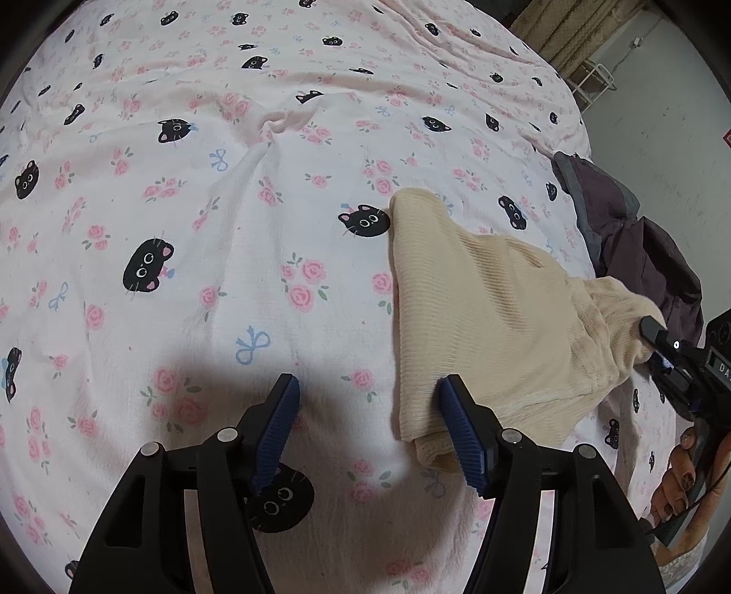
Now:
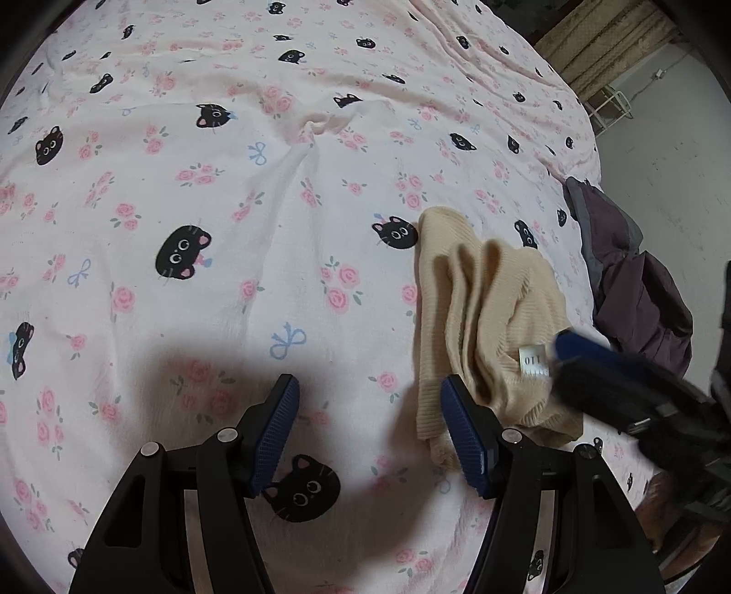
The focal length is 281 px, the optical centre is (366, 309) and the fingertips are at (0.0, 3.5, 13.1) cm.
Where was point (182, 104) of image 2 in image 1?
[145, 123]
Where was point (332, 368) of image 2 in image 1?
[300, 370]
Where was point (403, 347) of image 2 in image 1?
[378, 341]
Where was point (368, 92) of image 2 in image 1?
[332, 86]
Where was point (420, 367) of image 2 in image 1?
[401, 360]
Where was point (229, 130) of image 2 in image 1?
[191, 142]
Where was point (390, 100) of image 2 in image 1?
[355, 91]
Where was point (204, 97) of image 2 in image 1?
[168, 113]
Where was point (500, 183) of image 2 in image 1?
[480, 160]
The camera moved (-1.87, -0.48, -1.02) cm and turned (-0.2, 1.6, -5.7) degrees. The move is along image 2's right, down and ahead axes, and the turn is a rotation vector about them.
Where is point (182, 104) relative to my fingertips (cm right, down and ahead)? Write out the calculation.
Match in image 1: (145, 123)
Lens distortion: too large to triangulate
Estimated depth ≈ 12.9 cm
Right of the camera ≈ -13.4 cm
Down from the camera ≈ -14.9 cm
Offset = (right, down, depth) - fingertips = (-13.4, -14.9, 12.9) - (0.0, 3.5, 13.1) = (-13.4, -18.4, -0.2) cm
Between the fingers? no
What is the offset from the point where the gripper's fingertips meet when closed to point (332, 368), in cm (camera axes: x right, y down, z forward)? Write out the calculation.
Match in image 1: (300, 370)
Lens distortion: small
Corrected for the turn = (300, 370) rotated by (0.2, -1.6, 5.7) degrees = (286, 362)
Disparity in x = 286 - 332 = -46 px
Pixels from centre = 286 - 366 = -80 px
Depth = (focal length * move right - pixels from centre * move ahead) / disparity = (281 * (-1.87) - (-80) * (-1.02)) / (-46) = (-525.47 - 81.6) / (-46) = -607.07 / (-46) = 13.2 cm
Right of the camera = (x - centre x) * depth / focal length = (332 - 366) * 13.2 / 281 = -1.6 cm
Down from the camera = (y - centre y) * depth / focal length = (368 - 309) * 13.2 / 281 = 2.8 cm
Offset = (right, down, depth) - fingertips = (-1.6, 2.8, 13.2) - (0.0, 3.5, 13.1) = (-1.6, -0.7, 0.1) cm
Between the fingers? yes
